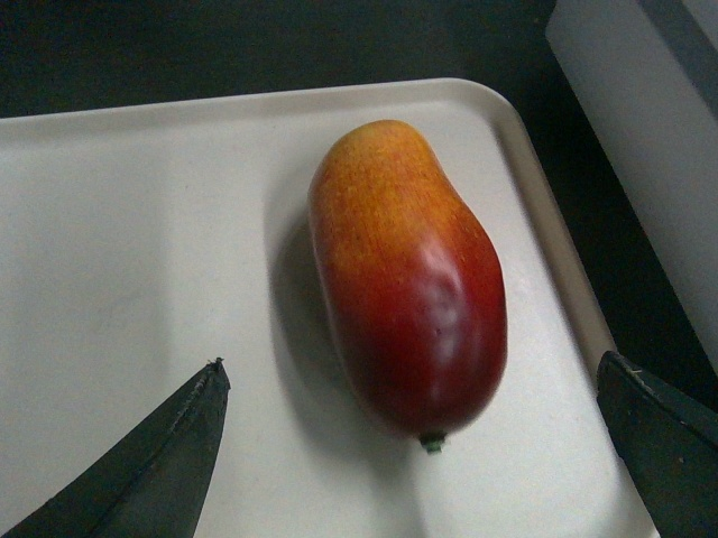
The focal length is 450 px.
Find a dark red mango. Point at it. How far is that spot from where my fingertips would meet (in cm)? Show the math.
Where the fingertips would meet: at (408, 380), depth: about 10.0 cm
Dark red mango: at (406, 278), depth: about 12.5 cm
Ahead = object depth - fingertip depth = 12.5 - 10.0 = 2.5 cm
Right of the fingertips: about 0.2 cm
Down from the fingertips: about -2.3 cm
Total distance = sqrt(ahead^2 + right^2 + down^2) = sqrt(2.5^2 + 0.2^2 + (-2.3)^2) = 3.4 cm
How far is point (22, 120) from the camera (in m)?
0.203
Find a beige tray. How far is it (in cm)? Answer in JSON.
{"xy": [135, 247], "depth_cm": 18.7}
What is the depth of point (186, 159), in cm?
20.6
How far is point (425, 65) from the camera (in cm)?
24.1
